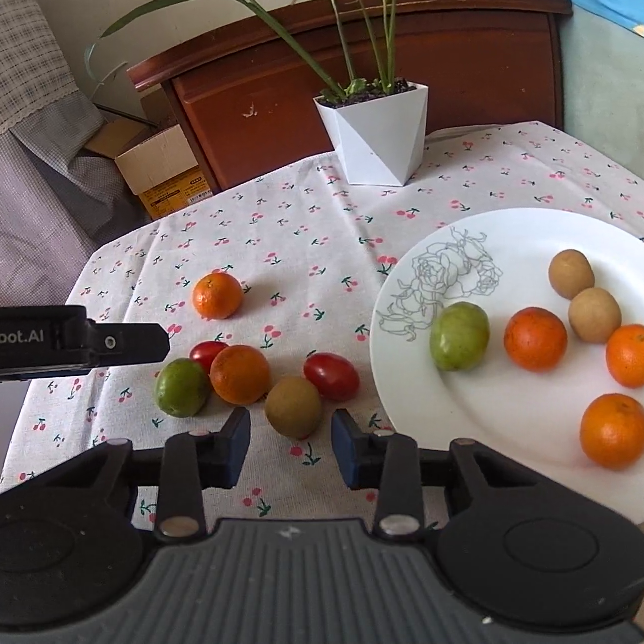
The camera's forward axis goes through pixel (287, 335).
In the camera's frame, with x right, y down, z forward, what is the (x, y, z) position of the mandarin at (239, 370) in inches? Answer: (-0.9, 0.8, 7.2)
